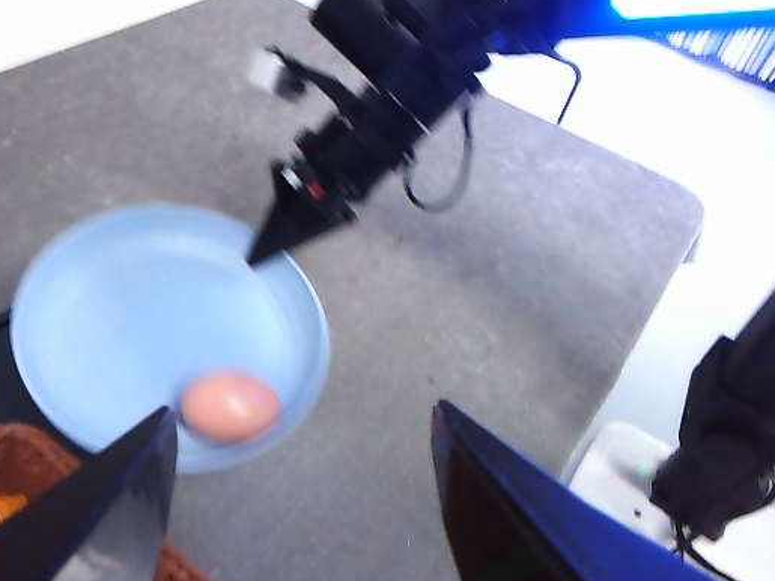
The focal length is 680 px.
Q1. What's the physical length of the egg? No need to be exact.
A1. 69 millimeters

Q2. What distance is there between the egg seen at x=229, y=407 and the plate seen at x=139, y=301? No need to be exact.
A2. 108 millimeters

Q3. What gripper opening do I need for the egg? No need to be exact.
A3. 49 millimeters

